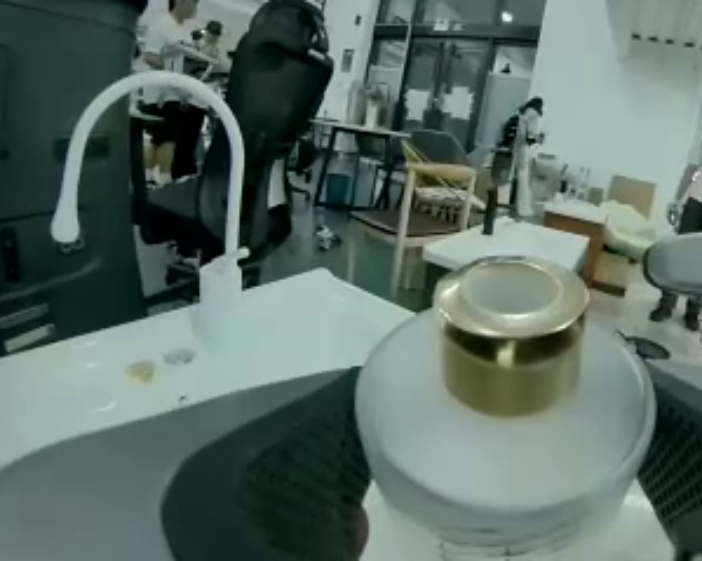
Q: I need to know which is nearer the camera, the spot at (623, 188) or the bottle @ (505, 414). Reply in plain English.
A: The bottle @ (505, 414).
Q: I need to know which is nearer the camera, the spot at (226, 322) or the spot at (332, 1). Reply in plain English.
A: The spot at (226, 322).
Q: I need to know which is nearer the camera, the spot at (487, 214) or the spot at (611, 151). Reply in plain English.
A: The spot at (487, 214).
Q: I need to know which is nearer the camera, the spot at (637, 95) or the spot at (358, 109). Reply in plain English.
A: The spot at (637, 95).
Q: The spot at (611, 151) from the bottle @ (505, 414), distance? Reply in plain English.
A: Approximately 496 centimetres.
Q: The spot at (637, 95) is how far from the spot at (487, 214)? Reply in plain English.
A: Roughly 407 centimetres in a straight line.
